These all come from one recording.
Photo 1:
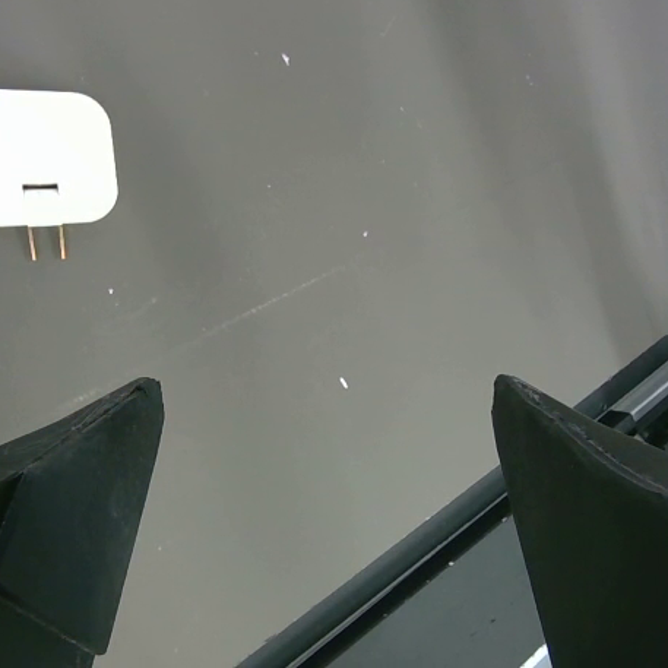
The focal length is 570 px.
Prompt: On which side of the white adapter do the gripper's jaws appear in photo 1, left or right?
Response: Right

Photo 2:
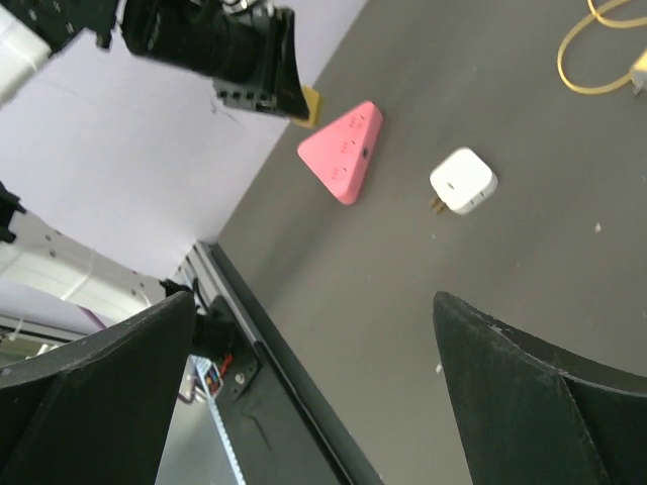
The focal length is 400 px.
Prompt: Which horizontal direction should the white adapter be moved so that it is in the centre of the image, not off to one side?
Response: Left

